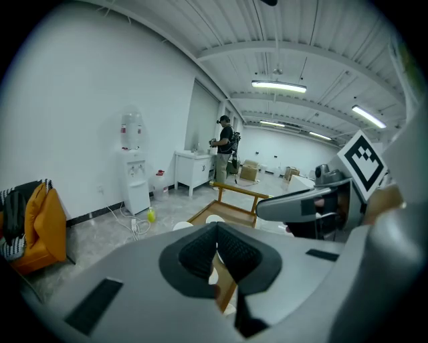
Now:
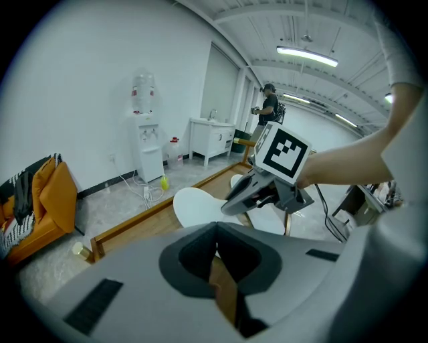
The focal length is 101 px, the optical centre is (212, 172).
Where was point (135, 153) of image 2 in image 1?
[123, 186]
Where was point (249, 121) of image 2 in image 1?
hidden
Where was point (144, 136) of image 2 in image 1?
[131, 172]
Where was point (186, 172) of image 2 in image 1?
[171, 203]
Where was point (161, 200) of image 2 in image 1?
[149, 233]
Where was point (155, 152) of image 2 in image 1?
[142, 185]
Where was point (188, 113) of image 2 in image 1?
[173, 146]
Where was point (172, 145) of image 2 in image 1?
[158, 177]
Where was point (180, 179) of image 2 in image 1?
[166, 211]
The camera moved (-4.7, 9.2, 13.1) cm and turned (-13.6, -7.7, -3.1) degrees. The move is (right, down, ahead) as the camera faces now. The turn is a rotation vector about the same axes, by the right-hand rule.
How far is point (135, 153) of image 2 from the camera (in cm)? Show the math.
Match in image 1: (123, 186)
Lens distortion: too large to triangulate
Depth by eye ≈ 108.5 cm
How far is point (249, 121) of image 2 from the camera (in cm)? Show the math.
Match in image 1: hidden, so can't triangulate
Depth by eye ≈ 392.7 cm
